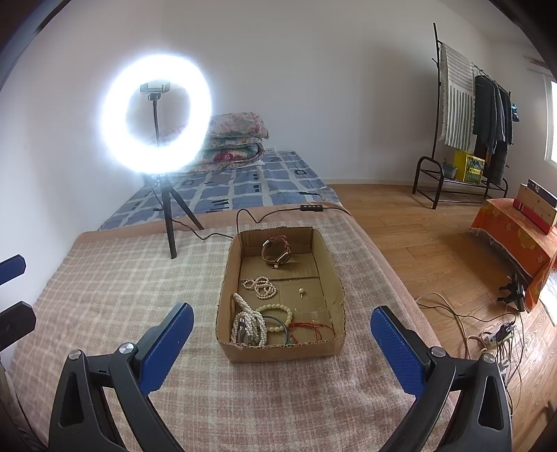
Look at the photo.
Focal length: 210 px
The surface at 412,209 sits 1.40 m from the camera.
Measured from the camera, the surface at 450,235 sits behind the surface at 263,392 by 0.87 m.
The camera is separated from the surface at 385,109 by 1.43 m.
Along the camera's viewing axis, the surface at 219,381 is 0.24 m out.
